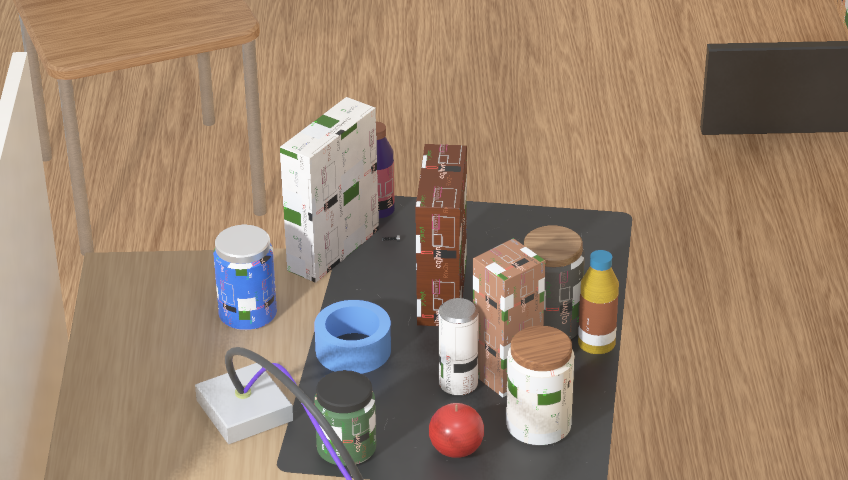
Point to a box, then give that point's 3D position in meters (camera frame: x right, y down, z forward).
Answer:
[505, 305], at (0.107, 0.086, 2.722)

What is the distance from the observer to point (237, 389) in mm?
2763

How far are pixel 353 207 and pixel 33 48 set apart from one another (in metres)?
1.620

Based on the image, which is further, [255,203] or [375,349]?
[255,203]

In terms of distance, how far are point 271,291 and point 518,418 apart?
428 mm

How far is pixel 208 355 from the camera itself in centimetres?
289.4

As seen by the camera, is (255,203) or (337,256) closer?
(337,256)

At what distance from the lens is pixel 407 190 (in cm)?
450.7

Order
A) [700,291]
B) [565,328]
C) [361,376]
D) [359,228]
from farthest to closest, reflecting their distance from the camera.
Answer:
1. [700,291]
2. [359,228]
3. [565,328]
4. [361,376]

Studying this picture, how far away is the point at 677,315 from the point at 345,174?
1335 mm

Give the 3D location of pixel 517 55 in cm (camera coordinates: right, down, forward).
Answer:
(22.4, -44.2, 495.7)

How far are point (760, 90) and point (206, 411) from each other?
7.107 ft

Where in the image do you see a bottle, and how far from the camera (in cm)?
(598, 305), 283.7 cm

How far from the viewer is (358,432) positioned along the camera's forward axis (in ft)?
8.766

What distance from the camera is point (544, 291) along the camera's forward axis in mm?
2847

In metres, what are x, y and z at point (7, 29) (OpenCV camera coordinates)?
(-1.023, -0.517, 5.077)

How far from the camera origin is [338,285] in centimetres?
302.0

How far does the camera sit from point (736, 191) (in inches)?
176.89

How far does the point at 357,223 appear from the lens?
10.067 ft
